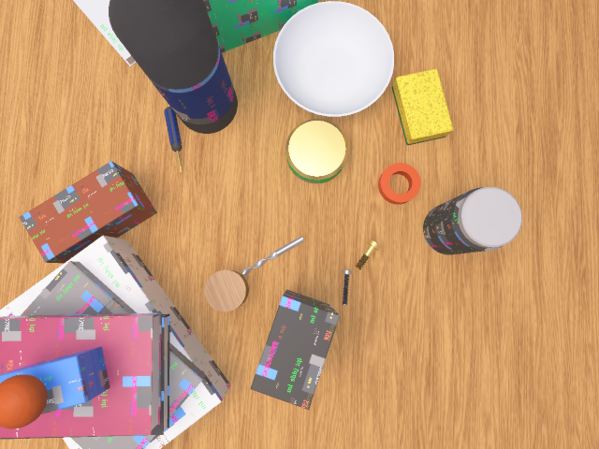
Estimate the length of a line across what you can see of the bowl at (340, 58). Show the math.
Real span ≈ 16.5 cm
Opposite edges: (273, 58), (393, 58)
Span in the image = 393 - 273 = 120 px
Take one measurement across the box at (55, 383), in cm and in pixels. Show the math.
Real span ≈ 4.5 cm
Opposite edges: (49, 359), (62, 408)
Span in the image = √((62 - 49)² + (408 - 359)²) = 51 px
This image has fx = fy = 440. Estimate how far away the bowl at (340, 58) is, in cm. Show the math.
Distance = focal length · real span / span in the image = 440 · 16.5 / 120 = 60.5 cm
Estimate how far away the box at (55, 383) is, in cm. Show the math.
Distance = focal length · real span / span in the image = 440 · 4.5 / 51 = 38.8 cm
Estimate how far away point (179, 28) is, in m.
0.40
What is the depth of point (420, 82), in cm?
61.2
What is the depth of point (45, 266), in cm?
61.6
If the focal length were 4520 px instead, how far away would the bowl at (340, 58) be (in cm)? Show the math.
Distance = focal length · real span / span in the image = 4520 · 16.5 / 120 = 621.5 cm
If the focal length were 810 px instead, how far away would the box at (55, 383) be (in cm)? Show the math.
Distance = focal length · real span / span in the image = 810 · 4.5 / 51 = 71.5 cm
